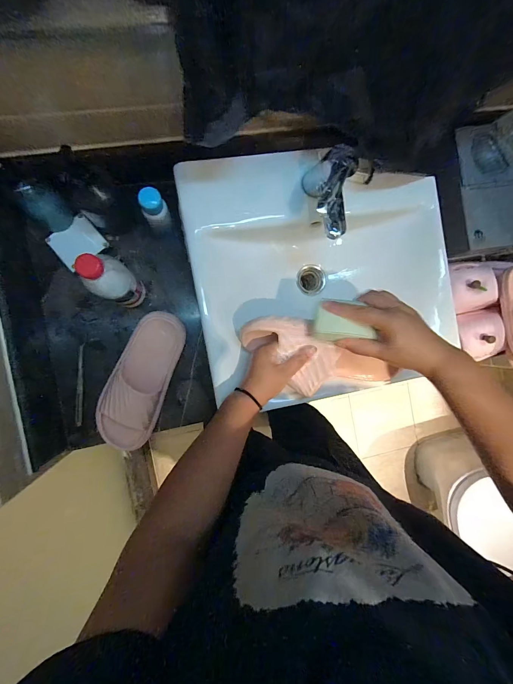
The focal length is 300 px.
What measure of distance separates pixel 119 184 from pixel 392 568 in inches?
24.66

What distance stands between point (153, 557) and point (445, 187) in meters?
0.715

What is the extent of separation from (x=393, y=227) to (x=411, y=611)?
581 mm

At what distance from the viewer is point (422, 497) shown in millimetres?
1306

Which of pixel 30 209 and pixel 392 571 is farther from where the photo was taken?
pixel 30 209

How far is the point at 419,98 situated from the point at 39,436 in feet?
2.757

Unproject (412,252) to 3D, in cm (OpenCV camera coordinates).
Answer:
(30.1, -17.2, 58.1)

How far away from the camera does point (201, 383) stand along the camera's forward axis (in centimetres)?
63.7

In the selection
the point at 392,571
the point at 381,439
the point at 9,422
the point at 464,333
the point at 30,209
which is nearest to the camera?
the point at 392,571

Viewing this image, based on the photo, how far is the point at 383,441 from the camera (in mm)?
1383

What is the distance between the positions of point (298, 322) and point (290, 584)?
1.046ft

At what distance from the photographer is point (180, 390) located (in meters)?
0.615

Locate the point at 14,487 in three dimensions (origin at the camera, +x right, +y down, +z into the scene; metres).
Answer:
(-0.360, 0.217, 0.447)

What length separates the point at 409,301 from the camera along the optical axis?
605mm

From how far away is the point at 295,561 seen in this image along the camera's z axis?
230mm

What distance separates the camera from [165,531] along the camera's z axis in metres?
0.324

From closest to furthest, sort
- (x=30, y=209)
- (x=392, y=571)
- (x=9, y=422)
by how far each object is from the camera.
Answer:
(x=392, y=571), (x=9, y=422), (x=30, y=209)

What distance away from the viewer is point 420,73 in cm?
45.9

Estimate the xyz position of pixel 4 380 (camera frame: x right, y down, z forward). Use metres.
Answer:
(-0.396, 0.060, 0.472)

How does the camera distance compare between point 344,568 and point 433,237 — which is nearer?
point 344,568

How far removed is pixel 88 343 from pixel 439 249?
69.1 cm

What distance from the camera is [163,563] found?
11.32 inches
